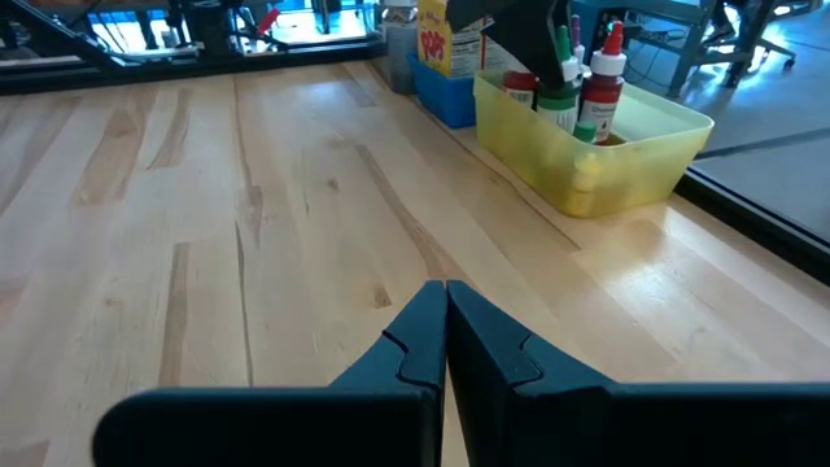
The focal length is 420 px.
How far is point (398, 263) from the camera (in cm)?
29.3
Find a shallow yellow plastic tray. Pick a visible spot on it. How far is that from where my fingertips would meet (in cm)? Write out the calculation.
Where the fingertips would meet: pixel (453, 305), depth ≈ 10.9 cm
Shallow yellow plastic tray: pixel (594, 180), depth ≈ 31.0 cm
Forward = object depth - fingertip depth = 31.0 - 10.9 = 20.1 cm
Right of the fingertips ≈ 12.3 cm
Down from the fingertips ≈ -5.7 cm
Distance = √(forward² + right² + down²) = √(20.1² + 12.3² + (-5.7)²) = 24.2 cm
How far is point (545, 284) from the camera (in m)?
0.28
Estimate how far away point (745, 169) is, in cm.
205.1
